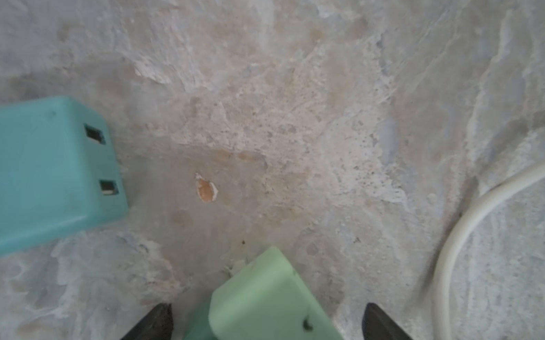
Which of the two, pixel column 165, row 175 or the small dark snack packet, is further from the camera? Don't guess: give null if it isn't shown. null
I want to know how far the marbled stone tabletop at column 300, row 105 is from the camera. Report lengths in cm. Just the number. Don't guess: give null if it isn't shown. 10.8
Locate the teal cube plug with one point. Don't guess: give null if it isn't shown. column 31, row 177
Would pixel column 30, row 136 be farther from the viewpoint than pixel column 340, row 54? No.
